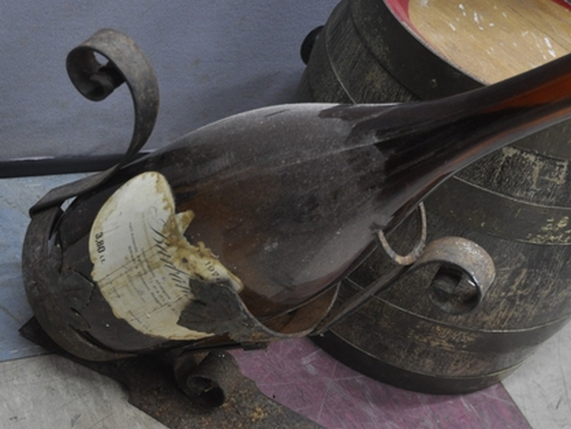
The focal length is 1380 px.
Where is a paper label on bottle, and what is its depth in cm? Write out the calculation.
Pixel: (149, 258)
Edge pixels: (127, 182), (174, 338)
Span in pixels = √((174 - 127)² + (338 - 182)²) = 163 px
True span ≈ 12.5 cm
Depth = focal length · true span / span in pixels = 1380 · 12.5 / 163 = 105.8 cm
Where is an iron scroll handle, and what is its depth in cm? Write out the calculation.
Pixel: (100, 89)
Edge pixels: (85, 193), (126, 36)
Span in pixels = √((126 - 85)² + (193 - 36)²) = 162 px
True span ≈ 12.5 cm
Depth = focal length · true span / span in pixels = 1380 · 12.5 / 162 = 106.5 cm
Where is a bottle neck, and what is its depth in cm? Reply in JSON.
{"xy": [517, 104], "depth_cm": 96.5}
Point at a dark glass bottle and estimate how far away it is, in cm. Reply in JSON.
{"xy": [303, 191], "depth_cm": 103.4}
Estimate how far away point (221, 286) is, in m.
1.038
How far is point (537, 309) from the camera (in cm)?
126.1
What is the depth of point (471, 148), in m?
1.007
